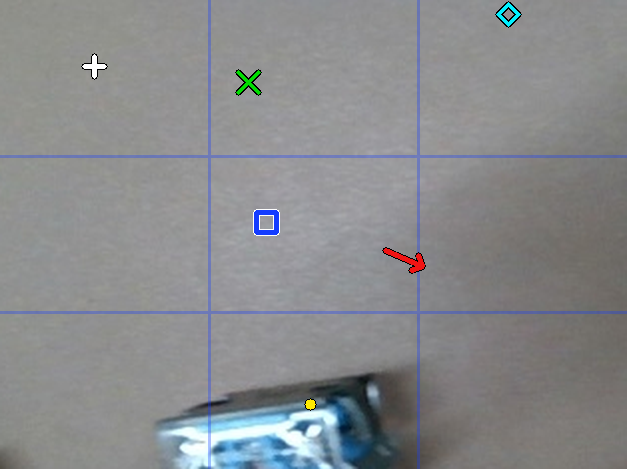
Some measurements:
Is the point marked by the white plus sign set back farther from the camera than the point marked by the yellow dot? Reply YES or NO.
YES
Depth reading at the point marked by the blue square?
158 mm
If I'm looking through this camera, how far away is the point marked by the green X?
158 mm
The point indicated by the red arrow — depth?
148 mm
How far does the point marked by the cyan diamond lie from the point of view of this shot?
142 mm
